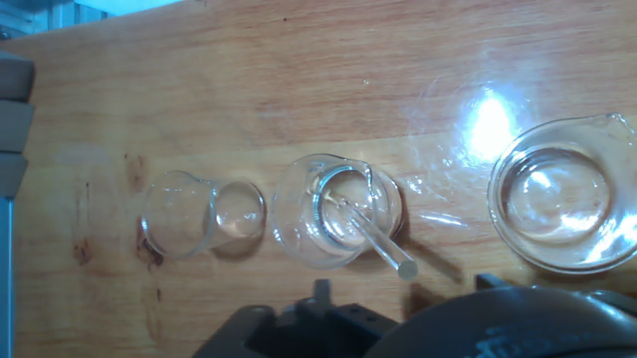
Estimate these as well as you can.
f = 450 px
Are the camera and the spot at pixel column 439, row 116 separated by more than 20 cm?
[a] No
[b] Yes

[b] Yes

